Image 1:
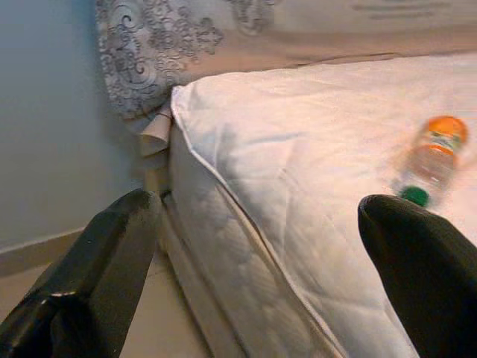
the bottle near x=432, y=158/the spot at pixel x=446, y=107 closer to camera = The bottle near x=432, y=158
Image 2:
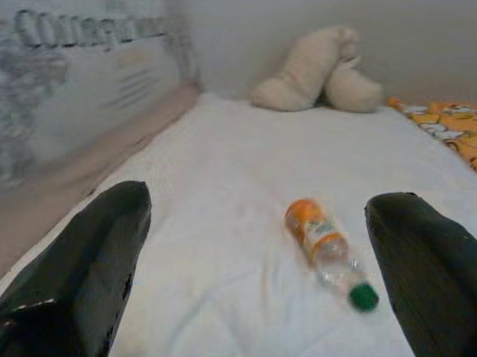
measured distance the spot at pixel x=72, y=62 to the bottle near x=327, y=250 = 0.56 meters
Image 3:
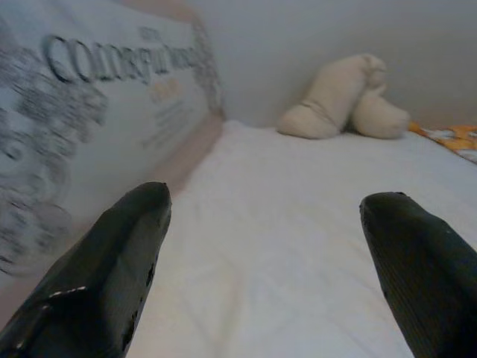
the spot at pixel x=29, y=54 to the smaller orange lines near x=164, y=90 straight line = 0.38 meters
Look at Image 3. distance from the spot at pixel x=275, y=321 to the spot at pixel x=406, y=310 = 0.30 meters
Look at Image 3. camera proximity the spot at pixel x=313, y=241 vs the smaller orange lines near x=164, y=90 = The spot at pixel x=313, y=241
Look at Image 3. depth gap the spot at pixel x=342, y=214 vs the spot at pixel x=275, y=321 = 0.23 meters
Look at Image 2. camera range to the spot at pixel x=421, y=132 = 1.00 meters
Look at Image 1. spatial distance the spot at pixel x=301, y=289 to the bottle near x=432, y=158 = 0.22 meters
